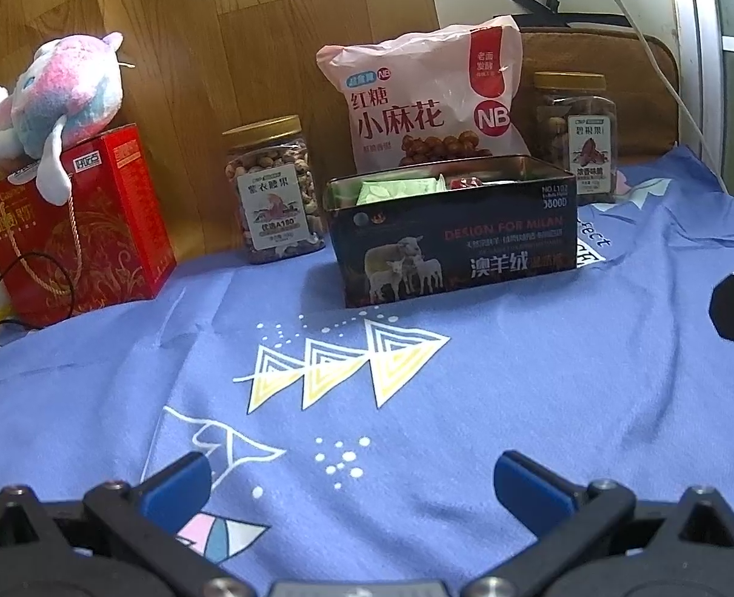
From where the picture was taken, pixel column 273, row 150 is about 45.7 centimeters away.
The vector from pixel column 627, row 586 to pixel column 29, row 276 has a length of 58.1 centimeters.
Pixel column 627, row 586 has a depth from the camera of 4.5 centimeters.
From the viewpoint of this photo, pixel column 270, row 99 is 51.0 centimeters away.
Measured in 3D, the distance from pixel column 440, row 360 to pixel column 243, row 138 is 32.4 centimeters.
